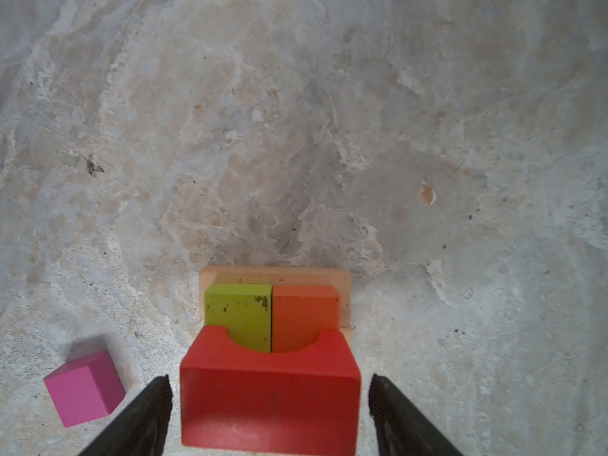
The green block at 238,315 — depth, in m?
0.108 meters.
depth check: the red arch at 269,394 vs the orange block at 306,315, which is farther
The orange block.
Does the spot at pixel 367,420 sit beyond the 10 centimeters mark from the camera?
Yes.
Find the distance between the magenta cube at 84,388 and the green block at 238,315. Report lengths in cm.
10.2 centimeters.
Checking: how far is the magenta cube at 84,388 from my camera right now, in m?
0.120 meters.
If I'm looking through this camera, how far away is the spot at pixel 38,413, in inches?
5.2 inches.
